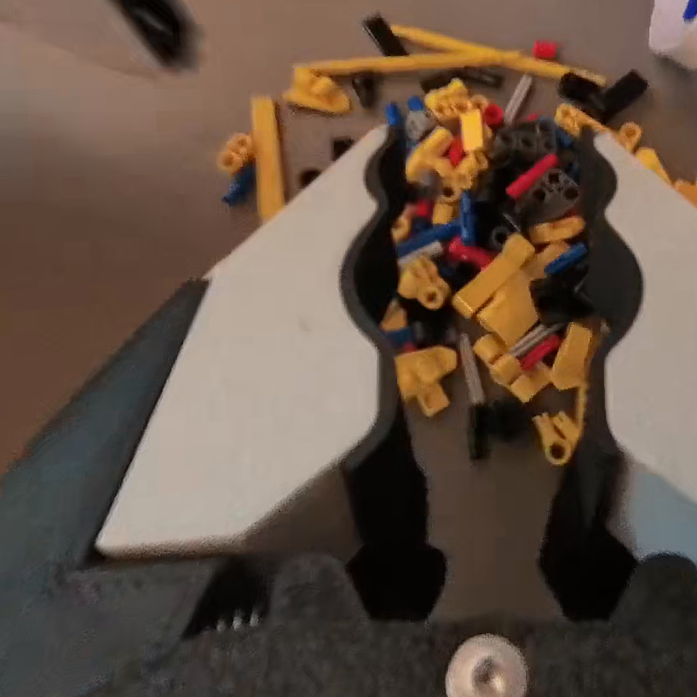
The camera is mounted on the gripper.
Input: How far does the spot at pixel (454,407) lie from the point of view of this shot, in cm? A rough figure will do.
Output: Approximately 22cm
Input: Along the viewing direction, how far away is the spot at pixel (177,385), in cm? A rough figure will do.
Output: Approximately 9cm
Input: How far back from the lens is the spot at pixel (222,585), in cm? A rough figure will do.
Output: Approximately 7cm
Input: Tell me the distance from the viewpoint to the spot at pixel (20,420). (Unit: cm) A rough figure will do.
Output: Approximately 24cm
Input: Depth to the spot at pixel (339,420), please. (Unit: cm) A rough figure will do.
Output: Approximately 8cm
